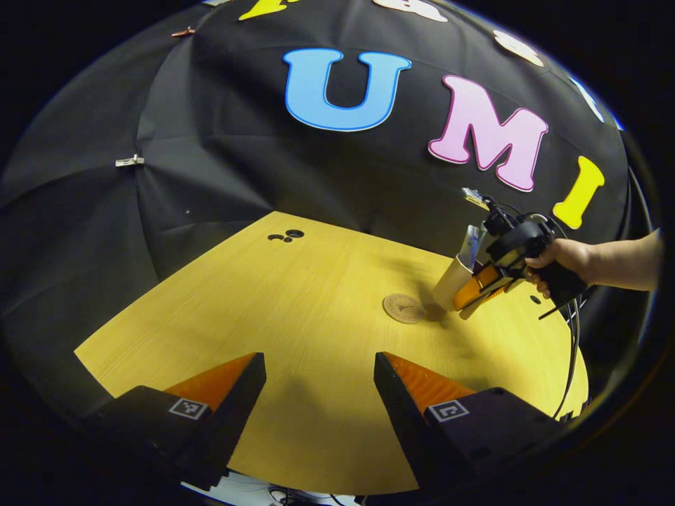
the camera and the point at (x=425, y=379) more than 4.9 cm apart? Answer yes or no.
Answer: yes
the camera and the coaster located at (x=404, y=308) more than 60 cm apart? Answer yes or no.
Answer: no
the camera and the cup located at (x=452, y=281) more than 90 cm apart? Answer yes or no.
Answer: no
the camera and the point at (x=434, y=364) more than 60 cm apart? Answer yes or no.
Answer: no
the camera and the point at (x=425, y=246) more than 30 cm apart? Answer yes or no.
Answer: yes
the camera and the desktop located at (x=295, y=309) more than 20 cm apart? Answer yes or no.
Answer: yes
